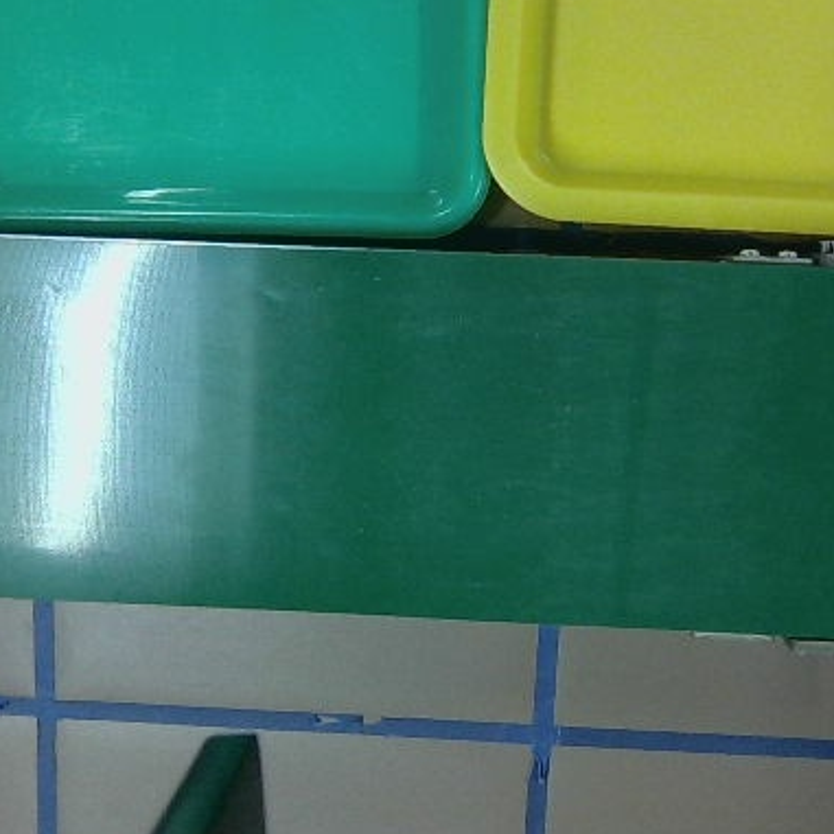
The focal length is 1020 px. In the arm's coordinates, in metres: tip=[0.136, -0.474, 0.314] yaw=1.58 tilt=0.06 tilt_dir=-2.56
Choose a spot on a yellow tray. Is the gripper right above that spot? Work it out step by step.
Yellow tray: pixel (828, 47)
Spot straight below the gripper: (542, 488)
Error right in the picture ≈ 0.131 m
Error up in the picture ≈ 0.185 m
Picture right, in the arm's axes = (cos(yaw), sin(yaw)) = (cos(1.58), sin(1.58)) = (-0.009, 1.000)
Picture up, in the arm's axes = (-sin(yaw), cos(yaw)) = (-1.000, -0.009)
Move = error right × picture right + error up × picture up = 0.131 × (-0.009, 1.000) + 0.185 × (-1.000, -0.009) = (-0.186, 0.129) m
New position = tip + move = (0.136, -0.474) + (-0.186, 0.129) = (-0.050, -0.345) m
Length of the move = √((-0.186)² + 0.129²) = 0.226 m
Lined up (within 0.02 m)? 0.226 ≥ 0.02, so no
